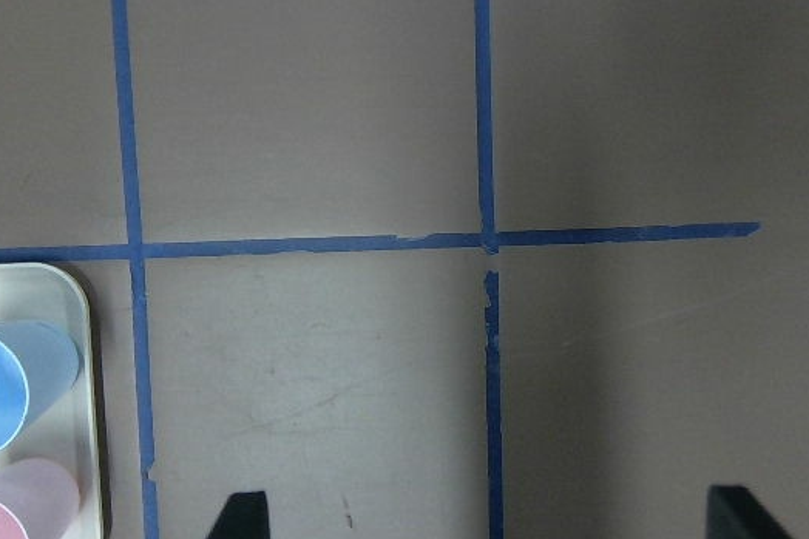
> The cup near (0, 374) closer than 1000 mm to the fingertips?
yep
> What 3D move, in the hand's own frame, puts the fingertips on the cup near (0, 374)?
298 mm to the left, 62 mm down and 305 mm forward
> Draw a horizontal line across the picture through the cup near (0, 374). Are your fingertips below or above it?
below
